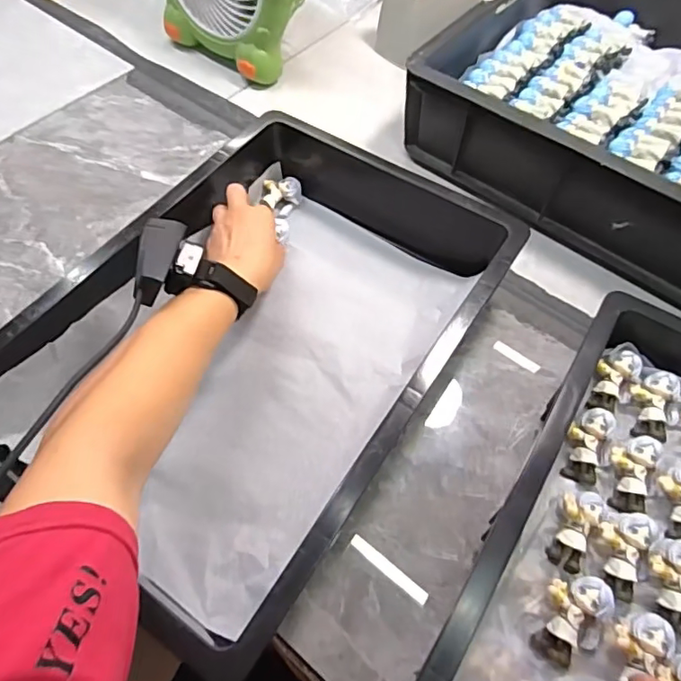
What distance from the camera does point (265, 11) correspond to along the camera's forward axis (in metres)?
0.649

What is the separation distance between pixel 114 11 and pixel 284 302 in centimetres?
62.2

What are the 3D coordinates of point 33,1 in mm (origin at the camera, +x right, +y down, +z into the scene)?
(-466, -515, 796)

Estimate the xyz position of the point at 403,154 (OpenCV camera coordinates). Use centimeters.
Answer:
(7.7, -23.0, 66.1)

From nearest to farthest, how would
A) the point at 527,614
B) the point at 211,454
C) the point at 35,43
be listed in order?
the point at 527,614
the point at 211,454
the point at 35,43

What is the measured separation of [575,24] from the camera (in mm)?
683

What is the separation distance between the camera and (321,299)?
54.2 centimetres

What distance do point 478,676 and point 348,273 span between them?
14.36 inches

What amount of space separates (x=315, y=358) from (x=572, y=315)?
0.877 ft

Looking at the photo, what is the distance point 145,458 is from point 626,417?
0.392 meters

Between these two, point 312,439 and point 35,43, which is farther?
point 35,43

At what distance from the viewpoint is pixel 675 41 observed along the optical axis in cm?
69.3

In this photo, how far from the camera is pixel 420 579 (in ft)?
1.375

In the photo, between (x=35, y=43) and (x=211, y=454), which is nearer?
(x=211, y=454)

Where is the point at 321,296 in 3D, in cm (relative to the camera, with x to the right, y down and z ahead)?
(-2.0, -4.5, 54.4)

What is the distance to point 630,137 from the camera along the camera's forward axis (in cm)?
58.4

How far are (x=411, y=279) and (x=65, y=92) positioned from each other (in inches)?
21.08

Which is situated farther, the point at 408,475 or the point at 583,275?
the point at 583,275

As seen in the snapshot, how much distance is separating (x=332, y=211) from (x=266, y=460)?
300 millimetres

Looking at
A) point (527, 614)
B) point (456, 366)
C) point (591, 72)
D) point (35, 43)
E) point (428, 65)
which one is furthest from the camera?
point (35, 43)

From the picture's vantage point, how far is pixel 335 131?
0.687m

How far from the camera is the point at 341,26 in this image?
79.7 cm

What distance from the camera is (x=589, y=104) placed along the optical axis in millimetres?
605
